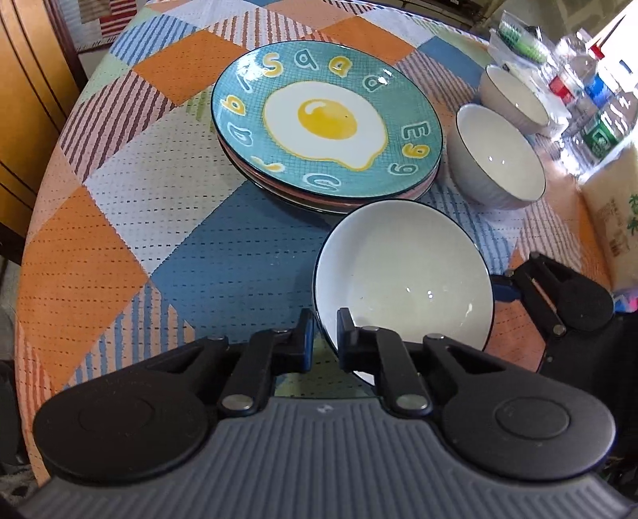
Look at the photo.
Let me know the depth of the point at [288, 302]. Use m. 0.202 metres from the camera.
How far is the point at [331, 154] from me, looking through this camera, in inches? Around 9.1 inches.
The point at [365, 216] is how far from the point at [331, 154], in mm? Estimated: 84 millimetres.
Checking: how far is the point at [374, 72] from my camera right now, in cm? Maybe 26.9 centimetres.
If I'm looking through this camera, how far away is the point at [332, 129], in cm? About 24.2 centimetres from the camera.
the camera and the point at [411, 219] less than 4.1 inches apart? nope
